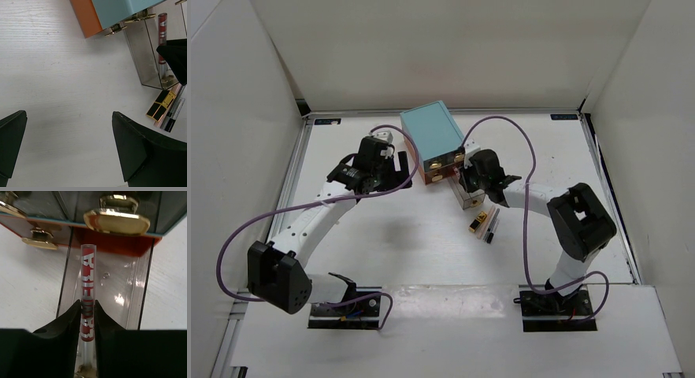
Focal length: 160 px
1. aim check on the teal drawer box at <121, 8>, tolerance 0.03 m
a: Yes b: No
b
2. How far must the jaws travel forward to reach the level of the teal drawer box at <121, 8>?
a: 0.049 m b: 0.024 m c: 0.012 m d: 0.101 m
d
